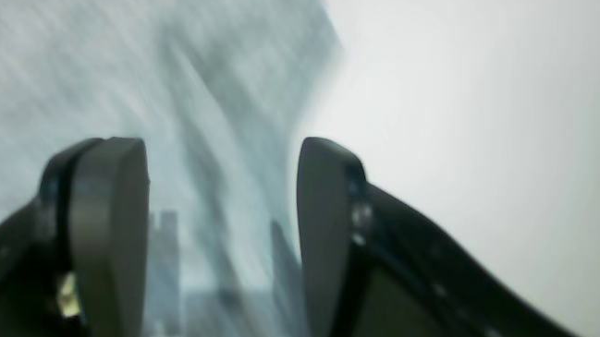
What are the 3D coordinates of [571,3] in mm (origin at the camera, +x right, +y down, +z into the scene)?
(130, -79, 264)

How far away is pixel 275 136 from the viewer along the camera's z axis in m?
0.220

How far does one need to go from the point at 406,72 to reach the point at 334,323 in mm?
167

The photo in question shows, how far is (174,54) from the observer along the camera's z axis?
8.23 inches

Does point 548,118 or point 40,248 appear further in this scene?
point 548,118

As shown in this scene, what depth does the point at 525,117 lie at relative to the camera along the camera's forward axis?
25.5 cm

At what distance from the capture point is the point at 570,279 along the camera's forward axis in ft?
0.841

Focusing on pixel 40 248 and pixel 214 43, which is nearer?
pixel 40 248

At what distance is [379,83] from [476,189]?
6.8 cm

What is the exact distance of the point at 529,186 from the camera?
25.4 cm

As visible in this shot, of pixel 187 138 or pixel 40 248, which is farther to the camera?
pixel 187 138

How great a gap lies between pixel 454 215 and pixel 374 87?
0.070m

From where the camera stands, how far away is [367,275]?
84mm

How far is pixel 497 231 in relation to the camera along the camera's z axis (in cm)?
24.9

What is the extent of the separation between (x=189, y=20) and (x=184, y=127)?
4.5cm

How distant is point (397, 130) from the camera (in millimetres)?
236

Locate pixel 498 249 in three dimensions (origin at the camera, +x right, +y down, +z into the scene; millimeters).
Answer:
(93, 39, 248)

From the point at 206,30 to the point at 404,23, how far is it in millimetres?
89

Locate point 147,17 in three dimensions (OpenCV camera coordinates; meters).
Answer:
(-0.063, -0.062, 0.207)

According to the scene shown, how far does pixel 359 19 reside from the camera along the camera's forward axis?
0.233 meters
